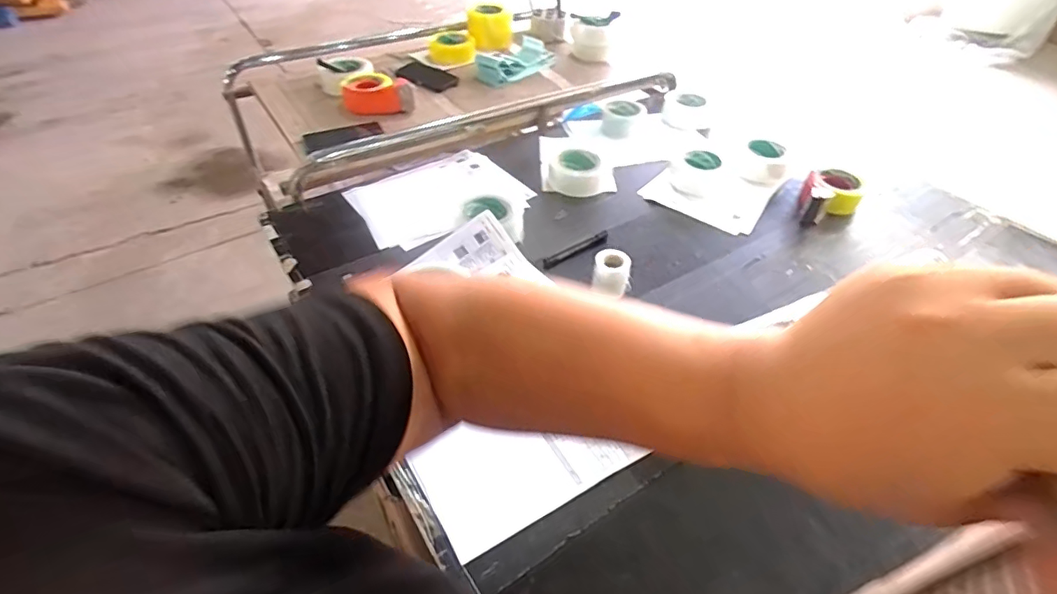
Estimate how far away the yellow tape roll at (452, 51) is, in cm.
149.7
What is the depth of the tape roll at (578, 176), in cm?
110.2
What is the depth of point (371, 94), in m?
1.279
